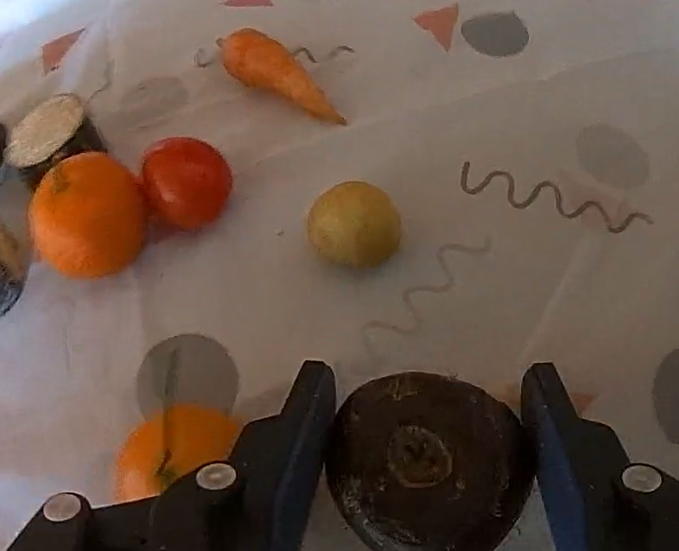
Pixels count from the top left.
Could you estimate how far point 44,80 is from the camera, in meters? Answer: 0.217 meters
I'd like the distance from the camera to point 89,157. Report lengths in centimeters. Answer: 15.0 centimeters
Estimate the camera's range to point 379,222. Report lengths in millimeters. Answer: 148 millimeters
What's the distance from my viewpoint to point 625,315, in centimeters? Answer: 14.5 centimeters
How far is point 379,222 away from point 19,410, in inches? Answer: 5.1 inches
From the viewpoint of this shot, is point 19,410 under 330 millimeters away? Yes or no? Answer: yes
